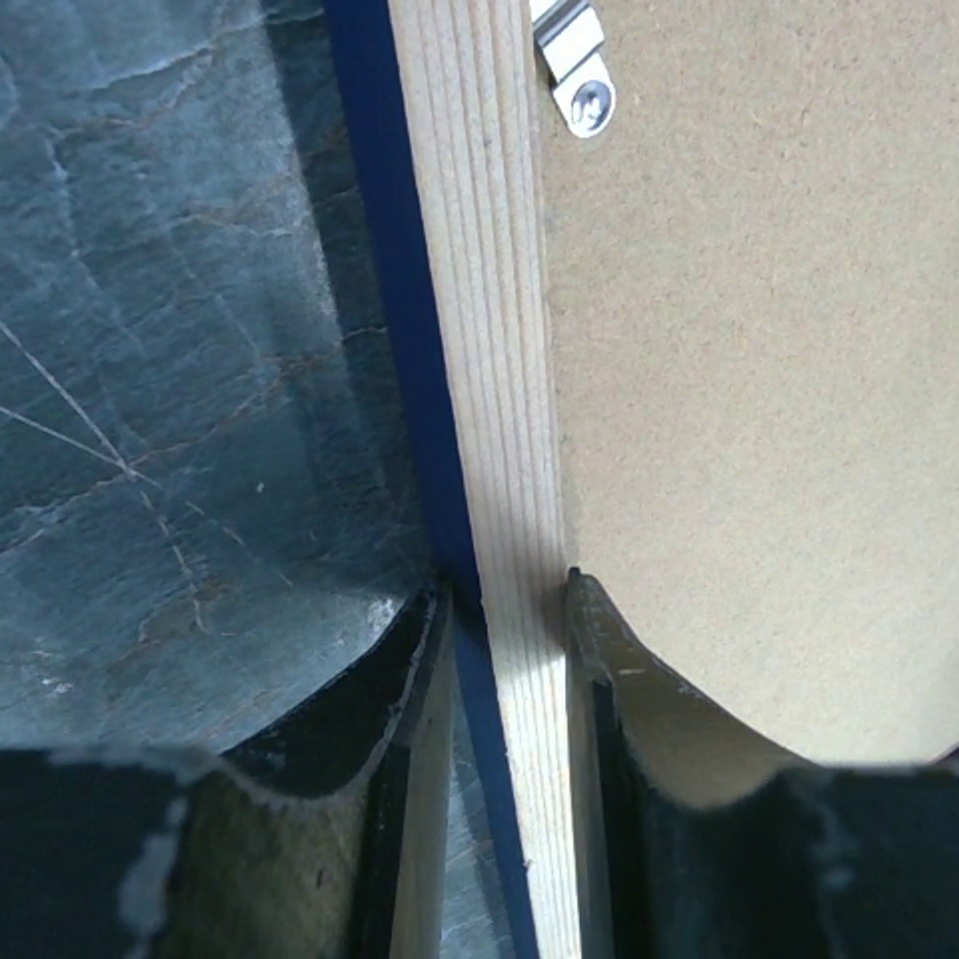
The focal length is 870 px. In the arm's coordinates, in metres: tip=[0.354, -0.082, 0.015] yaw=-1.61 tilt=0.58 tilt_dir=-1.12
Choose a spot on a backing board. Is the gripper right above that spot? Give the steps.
Backing board: at (902, 360)
Where the gripper would land: (495, 570)
Offset right in the image ≈ 0.091 m
Offset up in the image ≈ 0.021 m
Image right, in the arm's axes = (cos(yaw), sin(yaw)) = (cos(-1.61), sin(-1.61)) = (-0.039, -0.999)
Image up, in the arm's axes = (-sin(yaw), cos(yaw)) = (0.999, -0.039)
Move = offset right * image right + offset up * image up = 0.091 * (-0.039, -0.999) + 0.021 * (0.999, -0.039) = (0.017, -0.092) m
Target = tip + move = (0.354, -0.082) + (0.017, -0.092) = (0.371, -0.174) m
Length of the move = sqrt(0.017^2 + (-0.092)^2) = 0.094 m
Lined up (within 0.02 m)? 0.094 >= 0.02, so no
